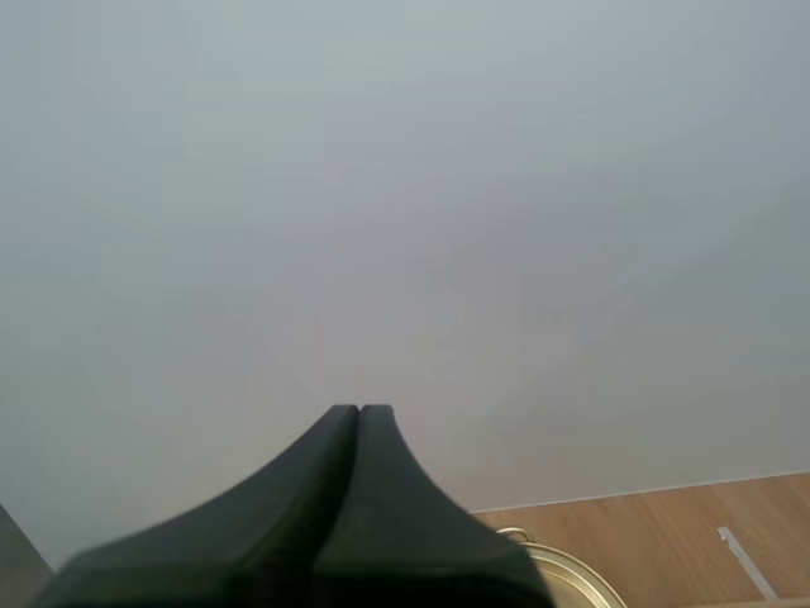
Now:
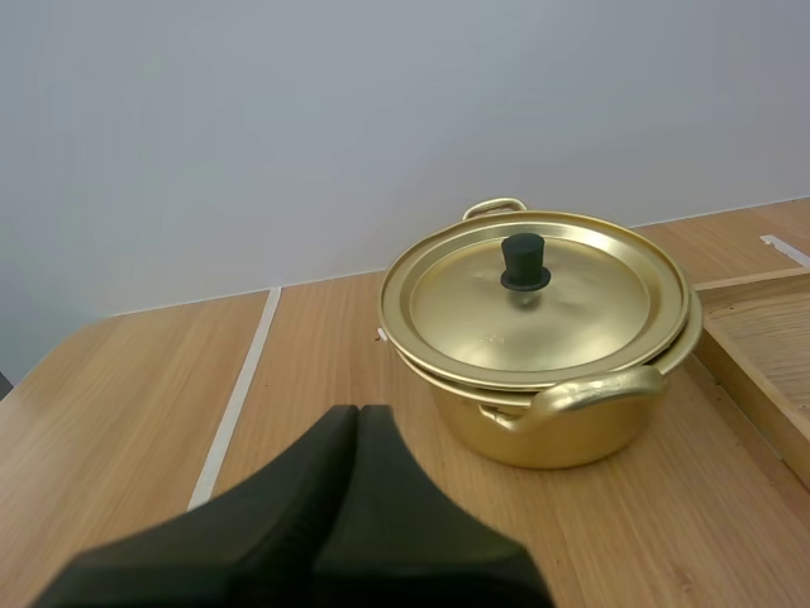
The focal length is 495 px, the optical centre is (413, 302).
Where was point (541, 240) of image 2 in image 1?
out of view
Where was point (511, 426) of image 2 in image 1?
out of view
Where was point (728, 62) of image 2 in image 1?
[690, 395]
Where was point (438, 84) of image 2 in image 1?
[463, 406]
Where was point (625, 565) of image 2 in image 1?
out of view
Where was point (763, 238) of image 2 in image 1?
[720, 531]
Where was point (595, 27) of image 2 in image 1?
[587, 374]
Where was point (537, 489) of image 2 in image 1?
out of view
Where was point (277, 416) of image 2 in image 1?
out of view
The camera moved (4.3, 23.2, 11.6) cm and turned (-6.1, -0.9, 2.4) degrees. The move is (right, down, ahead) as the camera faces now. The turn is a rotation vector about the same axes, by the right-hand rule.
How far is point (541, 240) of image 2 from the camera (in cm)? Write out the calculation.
Same point in image 1: out of view, so can't triangulate
Depth by eye ≈ 26.7 cm
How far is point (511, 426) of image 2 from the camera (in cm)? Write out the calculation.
Same point in image 1: out of view, so can't triangulate
Depth by eye ≈ 22.1 cm
